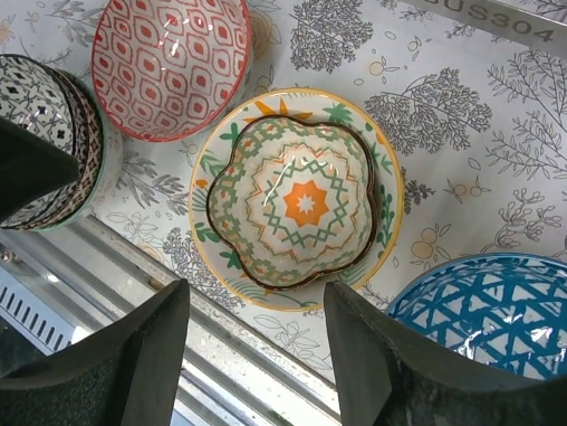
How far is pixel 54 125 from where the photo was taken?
263mm

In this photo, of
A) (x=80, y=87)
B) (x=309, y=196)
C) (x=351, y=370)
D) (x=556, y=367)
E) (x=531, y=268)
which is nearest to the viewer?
(x=351, y=370)

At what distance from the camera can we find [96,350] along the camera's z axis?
0.079m

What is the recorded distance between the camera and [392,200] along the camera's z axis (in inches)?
8.83

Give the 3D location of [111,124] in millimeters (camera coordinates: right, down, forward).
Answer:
(-120, -61, 298)

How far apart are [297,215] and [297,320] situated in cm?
7.9

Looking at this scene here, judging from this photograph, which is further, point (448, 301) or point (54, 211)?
point (54, 211)

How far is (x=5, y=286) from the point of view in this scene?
1.261ft

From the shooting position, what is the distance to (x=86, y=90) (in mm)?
295

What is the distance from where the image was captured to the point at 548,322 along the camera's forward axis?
219mm

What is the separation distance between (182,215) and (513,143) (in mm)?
229

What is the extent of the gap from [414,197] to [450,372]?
0.749 ft

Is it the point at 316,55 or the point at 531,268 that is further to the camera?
the point at 316,55

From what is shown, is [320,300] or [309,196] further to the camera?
[309,196]

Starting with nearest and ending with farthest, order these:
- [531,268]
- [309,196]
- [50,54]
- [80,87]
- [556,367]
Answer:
[531,268] → [556,367] → [309,196] → [80,87] → [50,54]

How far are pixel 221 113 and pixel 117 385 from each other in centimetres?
21.3

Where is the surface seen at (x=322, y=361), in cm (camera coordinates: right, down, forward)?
(2.6, 10.2, 29.7)

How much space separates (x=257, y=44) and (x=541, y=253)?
0.231m

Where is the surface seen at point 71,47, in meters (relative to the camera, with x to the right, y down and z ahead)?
(-0.183, -0.143, 0.370)

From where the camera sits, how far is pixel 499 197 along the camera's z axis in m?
0.269

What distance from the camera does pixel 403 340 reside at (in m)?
0.088

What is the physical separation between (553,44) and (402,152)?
100mm

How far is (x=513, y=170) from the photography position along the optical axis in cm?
26.8
